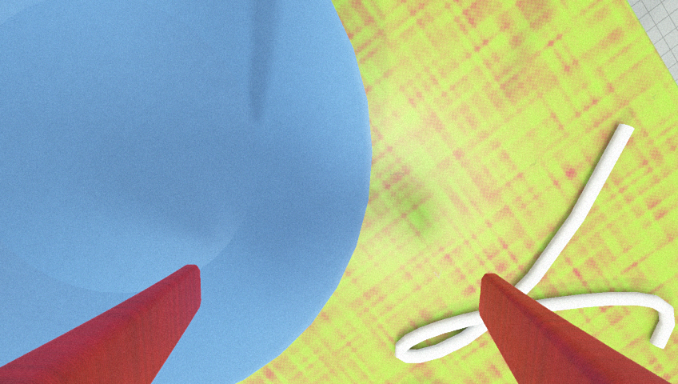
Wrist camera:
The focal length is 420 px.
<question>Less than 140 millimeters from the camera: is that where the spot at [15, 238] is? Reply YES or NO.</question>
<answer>NO</answer>
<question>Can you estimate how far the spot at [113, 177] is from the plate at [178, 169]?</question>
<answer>About 29 millimeters</answer>
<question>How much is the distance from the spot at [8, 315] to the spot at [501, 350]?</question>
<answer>About 205 millimeters</answer>
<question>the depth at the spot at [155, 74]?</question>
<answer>About 175 millimeters</answer>
